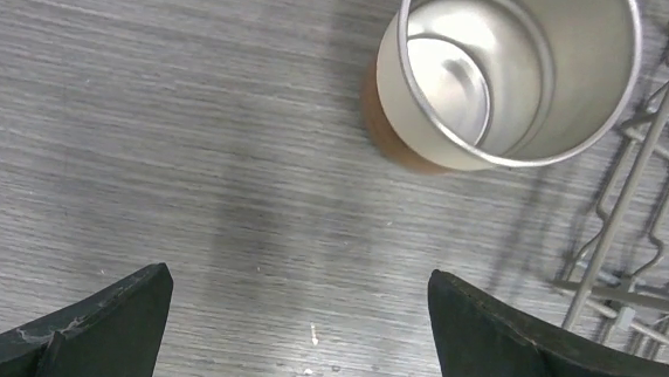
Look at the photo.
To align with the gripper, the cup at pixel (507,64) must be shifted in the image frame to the left.
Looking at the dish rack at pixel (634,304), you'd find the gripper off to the left in this shot.
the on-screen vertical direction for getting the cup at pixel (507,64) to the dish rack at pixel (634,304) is down
